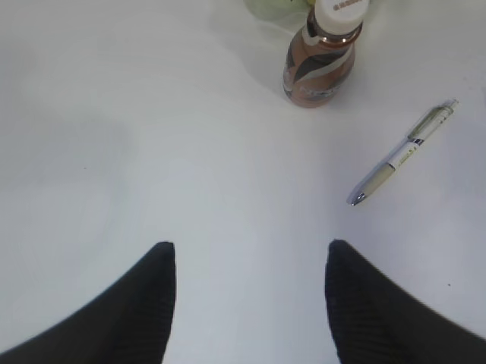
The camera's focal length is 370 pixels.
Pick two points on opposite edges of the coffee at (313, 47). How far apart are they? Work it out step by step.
Actual size ≈ 5.2 cm
Edges: (290, 41), (353, 58)
Size in the image = sqrt((353 - 290)^2 + (58 - 41)^2) = 65 px
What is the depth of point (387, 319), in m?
0.08
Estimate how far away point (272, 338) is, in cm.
37.0
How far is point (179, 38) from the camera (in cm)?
40.1
